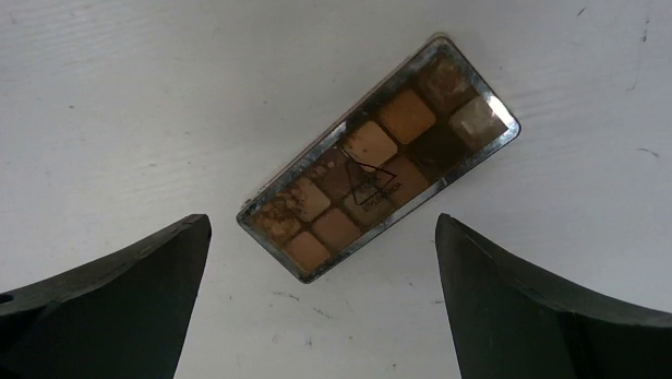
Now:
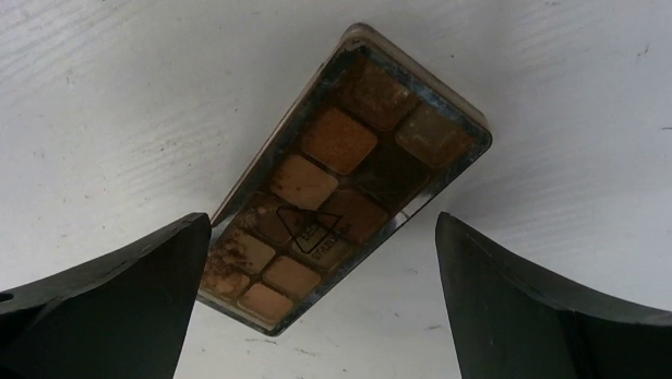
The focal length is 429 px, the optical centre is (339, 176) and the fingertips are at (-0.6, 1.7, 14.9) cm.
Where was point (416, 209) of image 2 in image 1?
[450, 180]
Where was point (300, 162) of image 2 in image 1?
[373, 127]
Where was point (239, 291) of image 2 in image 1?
[288, 236]
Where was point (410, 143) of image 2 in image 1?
[458, 127]
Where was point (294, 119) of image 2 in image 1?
[383, 89]
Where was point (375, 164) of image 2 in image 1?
[429, 139]
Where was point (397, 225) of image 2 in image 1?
[431, 194]
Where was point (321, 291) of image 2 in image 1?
[355, 246]
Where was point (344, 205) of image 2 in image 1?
[397, 169]
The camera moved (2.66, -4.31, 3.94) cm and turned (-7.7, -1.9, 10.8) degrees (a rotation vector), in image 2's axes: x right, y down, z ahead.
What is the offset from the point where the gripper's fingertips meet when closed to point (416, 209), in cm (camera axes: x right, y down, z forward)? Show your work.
In image 1: (450, 180)
Lens distortion: small
Without the rotation = (450, 180) rotated by (7.7, 1.9, -10.8) degrees = (460, 99)
Disparity in y = 99 - 209 = -110 px
Pixels from centre = 99 - 176 = -77 px
Depth = (focal length * move down - pixels from centre * move ahead) / disparity = (429 * (-4.31) - (-77) * 3.94) / (-110) = (-1848.99 - (-303.38)) / (-110) = -1545.61 / (-110) = 14.1 cm
Right of the camera = (x - centre x) * depth / focal length = (416 - 339) * 14.1 / 429 = 2.5 cm
Down from the camera = (y - centre y) * depth / focal length = (209 - 176) * 14.1 / 429 = 1.1 cm
From the fingertips = (right, down, depth) - fingertips = (2.5, 1.1, 14.1) - (-0.6, 1.7, 14.9) = (3.1, -0.6, -0.8) cm
Between the fingers? maybe
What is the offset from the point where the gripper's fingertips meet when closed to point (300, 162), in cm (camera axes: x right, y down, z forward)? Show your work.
In image 1: (373, 127)
Lens distortion: small
Without the rotation = (373, 127) rotated by (7.7, 1.9, -10.8) degrees = (373, 60)
Disparity in y = 60 - 162 = -102 px
Pixels from centre = 60 - 176 = -116 px
Depth = (focal length * move down - pixels from centre * move ahead) / disparity = (429 * (-4.31) - (-116) * 3.94) / (-102) = (-1848.99 - (-457.04)) / (-102) = -1391.95 / (-102) = 13.6 cm
Right of the camera = (x - centre x) * depth / focal length = (300 - 339) * 13.6 / 429 = -1.2 cm
Down from the camera = (y - centre y) * depth / focal length = (162 - 176) * 13.6 / 429 = -0.4 cm
From the fingertips = (right, down, depth) - fingertips = (-1.2, -0.4, 13.6) - (-0.6, 1.7, 14.9) = (-0.6, -2.1, -1.3) cm
Between the fingers? no
